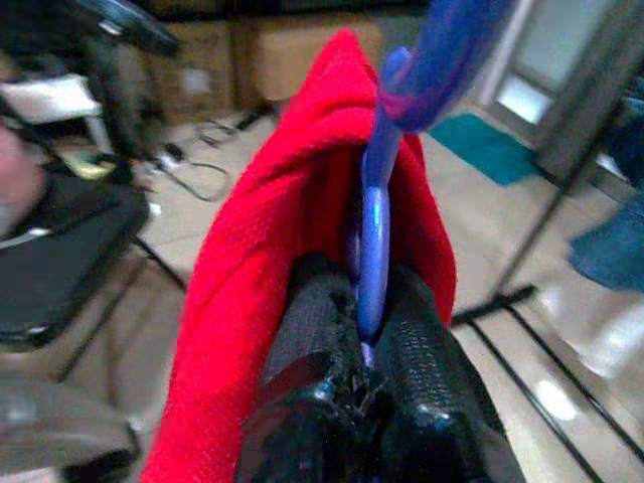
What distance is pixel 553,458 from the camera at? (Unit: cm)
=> 84.6 cm
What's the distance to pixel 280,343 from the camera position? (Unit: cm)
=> 6.6 cm
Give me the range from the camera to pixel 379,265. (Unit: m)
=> 0.073 m
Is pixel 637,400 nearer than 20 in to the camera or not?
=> no
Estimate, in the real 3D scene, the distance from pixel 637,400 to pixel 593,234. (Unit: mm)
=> 596 mm
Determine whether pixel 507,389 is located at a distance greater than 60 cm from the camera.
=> yes
